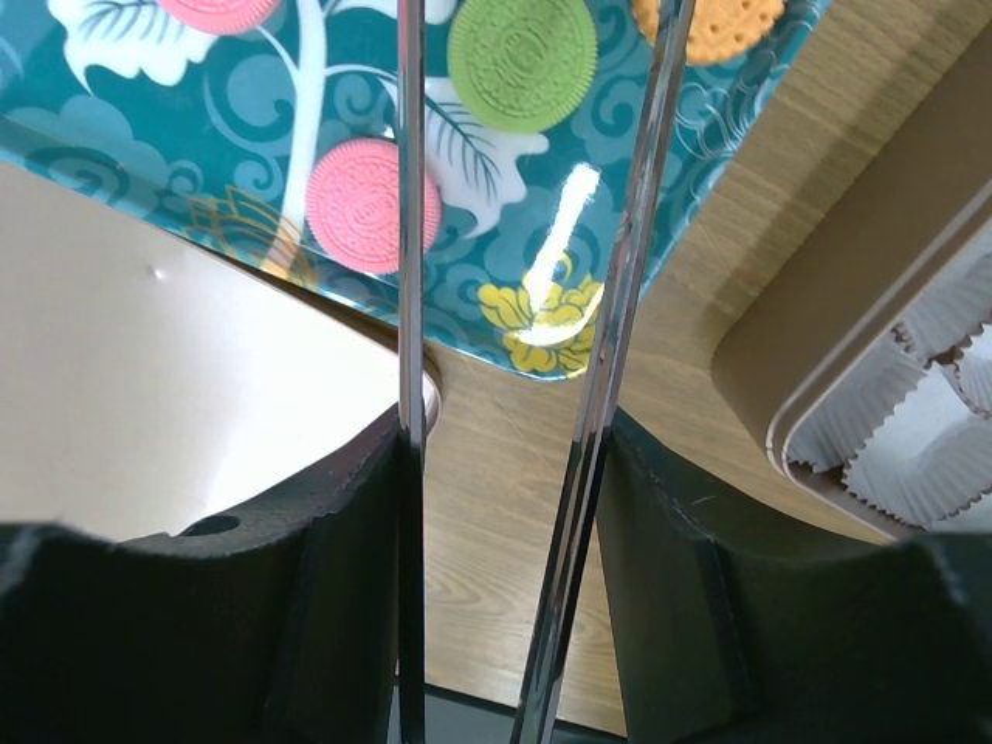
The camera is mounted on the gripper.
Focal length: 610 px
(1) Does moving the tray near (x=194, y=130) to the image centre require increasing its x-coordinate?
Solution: yes
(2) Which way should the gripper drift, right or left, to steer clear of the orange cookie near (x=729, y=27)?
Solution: left
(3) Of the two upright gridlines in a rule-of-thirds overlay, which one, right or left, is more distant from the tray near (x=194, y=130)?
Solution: right
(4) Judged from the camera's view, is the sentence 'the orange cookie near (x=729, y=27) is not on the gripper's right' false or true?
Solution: false
